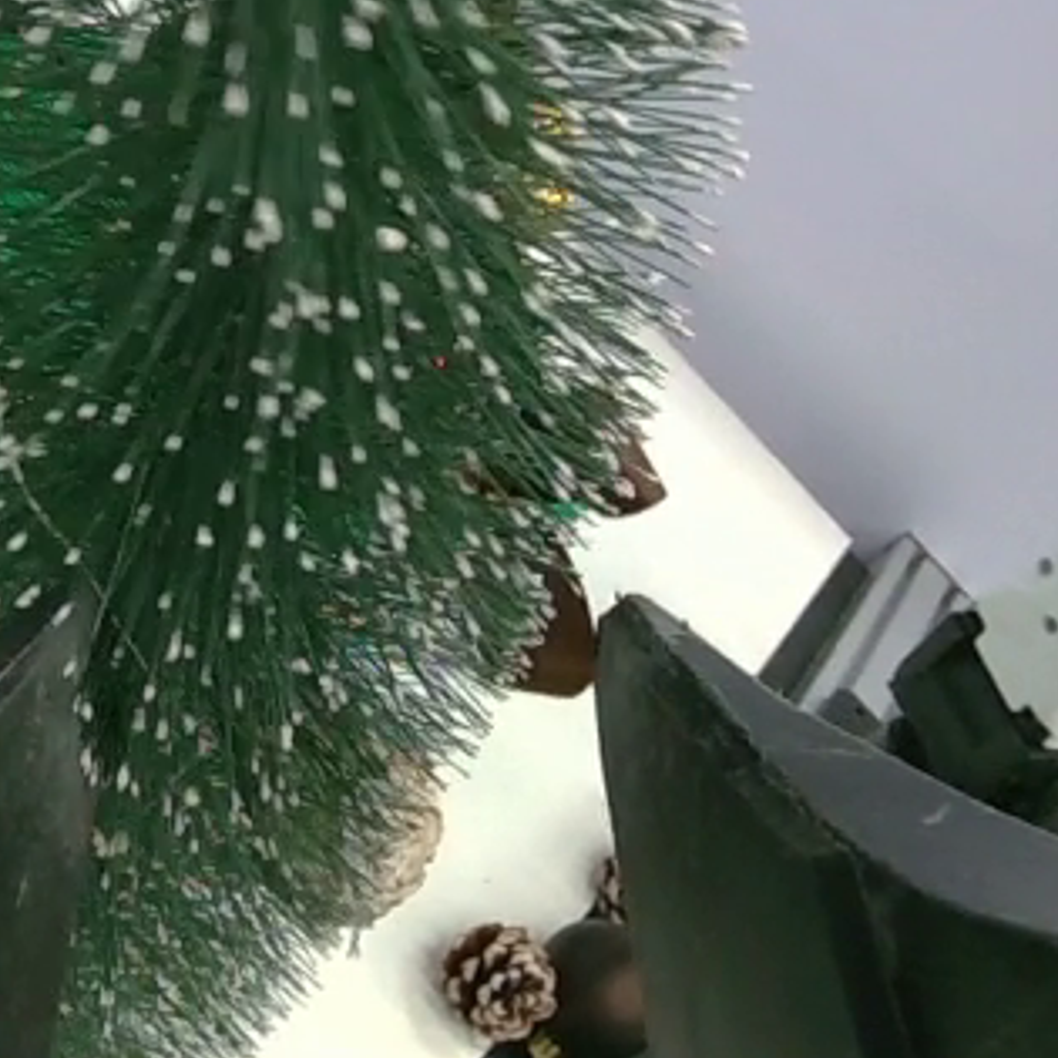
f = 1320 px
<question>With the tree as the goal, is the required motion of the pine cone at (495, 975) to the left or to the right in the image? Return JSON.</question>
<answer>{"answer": "left"}</answer>
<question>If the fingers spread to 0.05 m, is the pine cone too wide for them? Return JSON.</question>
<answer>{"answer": false}</answer>
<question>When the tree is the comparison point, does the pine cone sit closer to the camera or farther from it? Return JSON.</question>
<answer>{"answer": "farther"}</answer>
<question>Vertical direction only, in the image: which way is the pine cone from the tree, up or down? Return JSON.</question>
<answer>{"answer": "down"}</answer>
